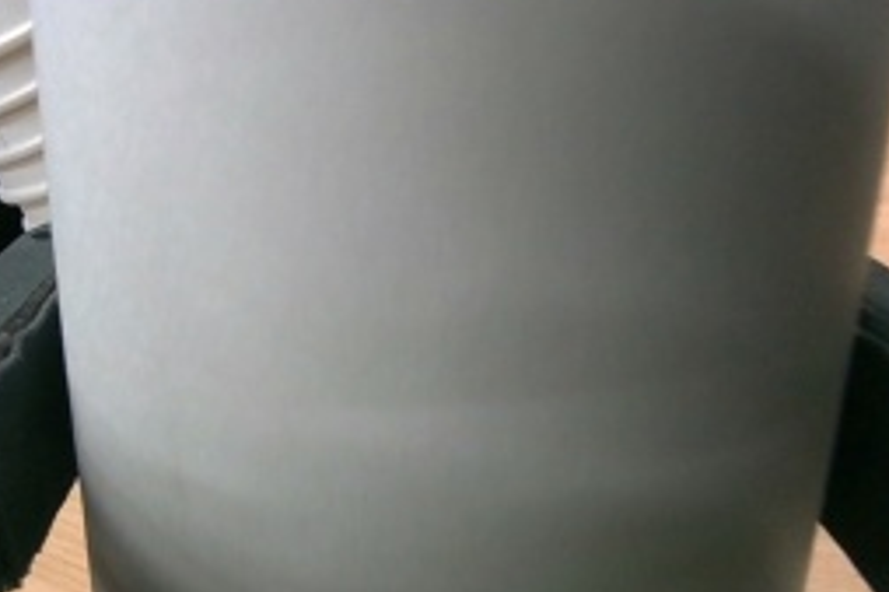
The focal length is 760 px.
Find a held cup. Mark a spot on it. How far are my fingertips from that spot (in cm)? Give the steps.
Where the fingertips would meet: at (412, 243), depth: about 11.2 cm
Held cup: at (453, 201), depth: about 5.0 cm
Forward = object depth - fingertip depth = 5.0 - 11.2 = -6.2 cm
Right of the fingertips: about -0.2 cm
Down from the fingertips: about -0.6 cm
Total distance = sqrt(forward^2 + right^2 + down^2) = sqrt((-6.2)^2 + (-0.2)^2 + (-0.6)^2) = 6.2 cm
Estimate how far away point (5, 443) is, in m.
0.069
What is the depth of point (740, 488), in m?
0.061
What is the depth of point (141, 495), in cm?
6.5
